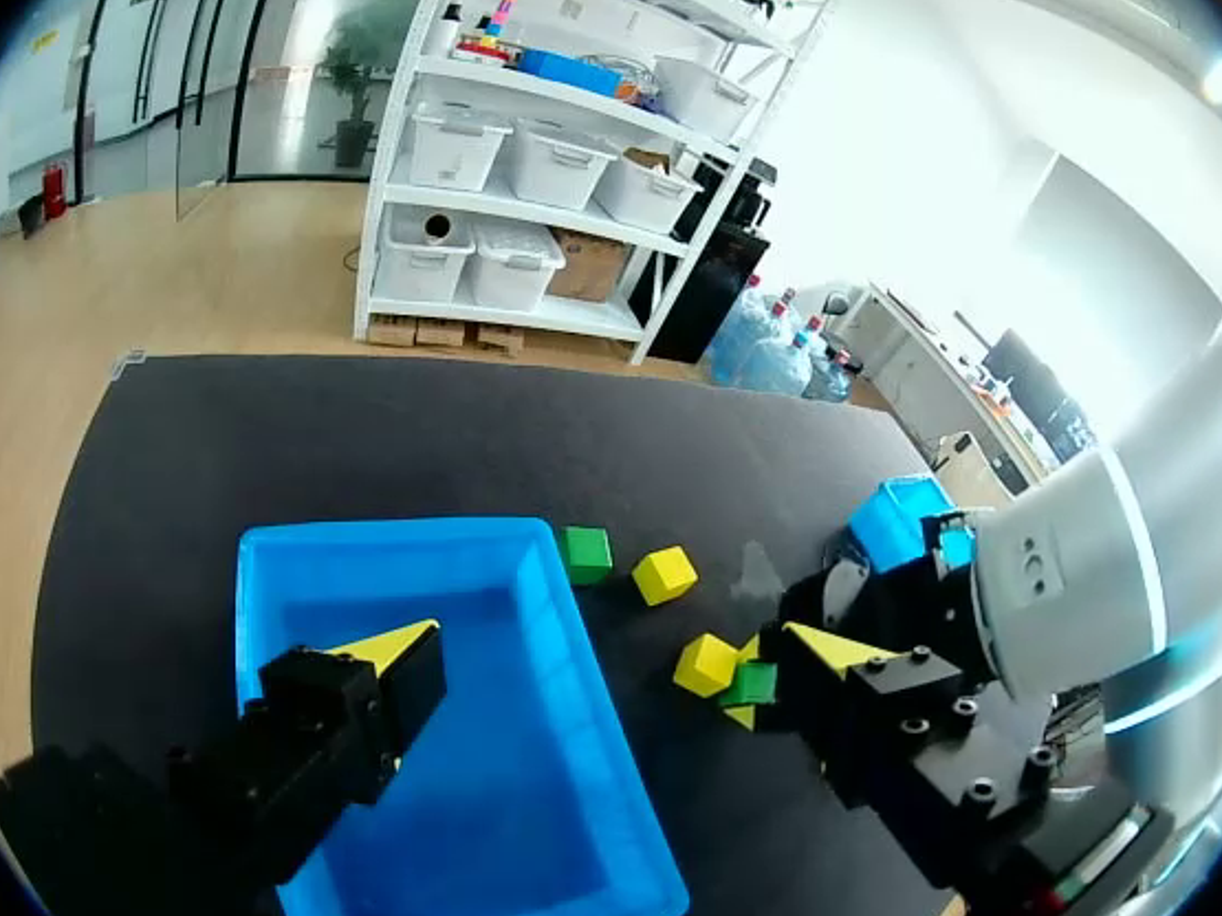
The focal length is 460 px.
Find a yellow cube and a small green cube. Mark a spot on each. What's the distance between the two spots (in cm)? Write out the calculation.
Yellow cube: at (663, 573), depth ≈ 31.7 cm
Small green cube: at (584, 549), depth ≈ 31.0 cm
Gap across the image ≈ 5.8 cm
Depth gap = 31.7 − 31.0 = 0.7 cm
Total distance = √(gap across the image² + depth gap²) = √(5.8² + 0.7²) = 5.8 cm
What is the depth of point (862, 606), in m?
0.188
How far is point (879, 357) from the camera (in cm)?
289.5
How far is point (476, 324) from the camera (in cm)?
163.5
